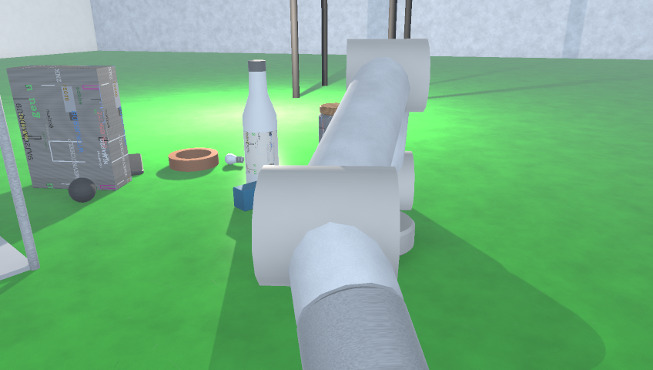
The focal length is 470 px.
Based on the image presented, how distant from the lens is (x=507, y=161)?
1029 mm

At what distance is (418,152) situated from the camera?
1.105 m

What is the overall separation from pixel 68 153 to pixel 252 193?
0.363 meters

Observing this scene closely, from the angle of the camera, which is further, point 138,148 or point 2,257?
point 138,148

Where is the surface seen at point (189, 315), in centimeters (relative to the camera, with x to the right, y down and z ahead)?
(-14.5, 13.8, 49.6)

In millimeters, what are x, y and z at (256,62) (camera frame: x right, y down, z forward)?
(-115, -202, 772)

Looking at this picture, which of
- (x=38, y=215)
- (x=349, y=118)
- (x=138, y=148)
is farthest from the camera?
(x=138, y=148)

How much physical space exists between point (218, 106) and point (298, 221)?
1.514m

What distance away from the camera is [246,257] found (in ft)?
2.030

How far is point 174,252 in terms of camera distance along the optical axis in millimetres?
632

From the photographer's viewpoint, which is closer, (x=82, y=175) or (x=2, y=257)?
(x=2, y=257)

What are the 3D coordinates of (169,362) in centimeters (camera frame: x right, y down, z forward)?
(-14.4, 16.2, 42.8)

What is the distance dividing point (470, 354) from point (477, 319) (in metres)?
0.059

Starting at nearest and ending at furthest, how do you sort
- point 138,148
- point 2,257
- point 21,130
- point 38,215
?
1. point 2,257
2. point 38,215
3. point 21,130
4. point 138,148

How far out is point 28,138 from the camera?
2.779 ft

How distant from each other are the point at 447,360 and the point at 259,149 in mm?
491

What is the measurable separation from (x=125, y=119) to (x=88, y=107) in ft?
2.378

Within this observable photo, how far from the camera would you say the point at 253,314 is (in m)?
0.498

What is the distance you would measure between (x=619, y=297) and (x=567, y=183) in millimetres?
410

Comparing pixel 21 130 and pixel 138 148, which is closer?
pixel 21 130

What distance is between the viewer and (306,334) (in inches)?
9.18

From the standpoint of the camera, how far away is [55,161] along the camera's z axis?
857 mm

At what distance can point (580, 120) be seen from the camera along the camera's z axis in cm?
144.0
